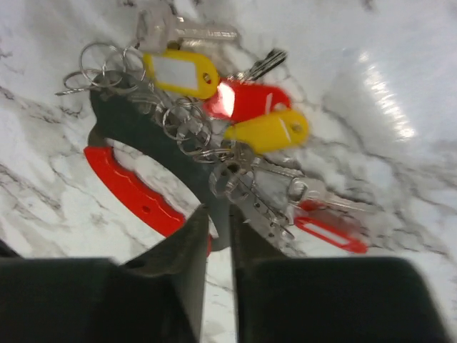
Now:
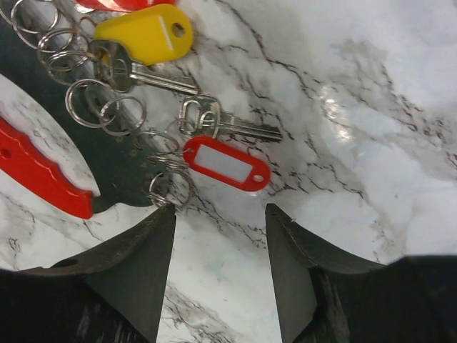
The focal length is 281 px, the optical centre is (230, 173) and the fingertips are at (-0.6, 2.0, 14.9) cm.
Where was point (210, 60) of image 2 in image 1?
[315, 152]
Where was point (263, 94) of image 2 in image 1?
[360, 177]
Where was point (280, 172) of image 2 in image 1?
[368, 234]
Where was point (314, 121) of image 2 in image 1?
[404, 198]
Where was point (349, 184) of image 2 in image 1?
[434, 246]
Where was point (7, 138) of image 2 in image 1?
[148, 198]
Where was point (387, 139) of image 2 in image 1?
out of view
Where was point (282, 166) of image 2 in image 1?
[371, 229]
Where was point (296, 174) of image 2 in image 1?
[383, 236]
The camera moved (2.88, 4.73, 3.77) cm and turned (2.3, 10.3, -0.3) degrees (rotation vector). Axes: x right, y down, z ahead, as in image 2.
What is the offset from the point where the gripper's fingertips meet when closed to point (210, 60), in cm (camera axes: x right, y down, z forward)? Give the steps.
Same point in image 1: (315, 152)
Lens distortion: small
With the camera's turn undone = (315, 152) rotated by (-2.3, -10.3, 0.3) degrees = (262, 164)
Shift in y = 164 − 60 = 104 px
Pixels from centre = 164 − 173 = -9 px
Depth = (focal length × move down − pixels from centre × move ahead) / shift = (281 × 4.73 − (-9) × 3.77) / 104 = (1329.13 − (-33.93)) / 104 = 1363.06 / 104 = 13.1 cm
Right of the camera = (x − centre x) × depth / focal length = (210 − 230) × 13.1 / 281 = -0.9 cm
Down from the camera = (y − centre y) × depth / focal length = (60 − 173) × 13.1 / 281 = -5.3 cm
From the fingertips = (right, down, depth) − fingertips = (-0.9, -5.3, 13.1) − (-0.6, 2.0, 14.9) = (-0.3, -7.3, -1.8) cm
Would closing now pinch that exact spot? no
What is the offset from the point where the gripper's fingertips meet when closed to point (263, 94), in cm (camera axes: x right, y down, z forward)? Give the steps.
Same point in image 1: (360, 177)
Lens distortion: small
With the camera's turn undone = (360, 177) rotated by (-2.3, -10.3, 0.3) degrees = (303, 188)
Shift in y = 188 − 94 = 94 px
Pixels from centre = 188 − 173 = 15 px
Depth = (focal length × move down − pixels from centre × move ahead) / shift = (281 × 4.73 − 15 × 3.77) / 94 = (1329.13 − 56.55) / 94 = 1272.58 / 94 = 13.5 cm
Right of the camera = (x − centre x) × depth / focal length = (263 − 230) × 13.5 / 281 = 1.6 cm
Down from the camera = (y − centre y) × depth / focal length = (94 − 173) × 13.5 / 281 = -3.8 cm
From the fingertips = (right, down, depth) − fingertips = (1.6, -3.8, 13.5) − (-0.6, 2.0, 14.9) = (2.2, -5.8, -1.4) cm
Would closing now pinch that exact spot? no
